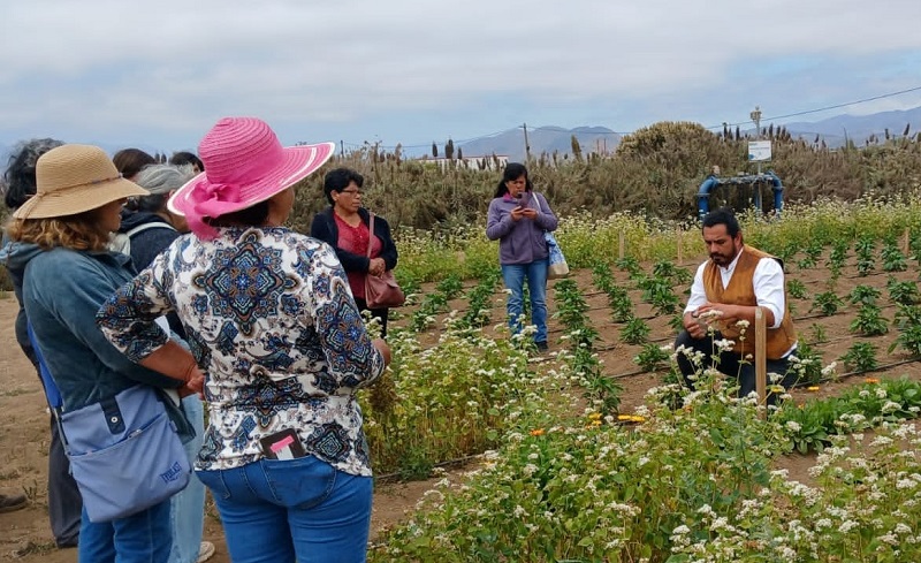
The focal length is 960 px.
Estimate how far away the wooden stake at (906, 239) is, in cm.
1334.8
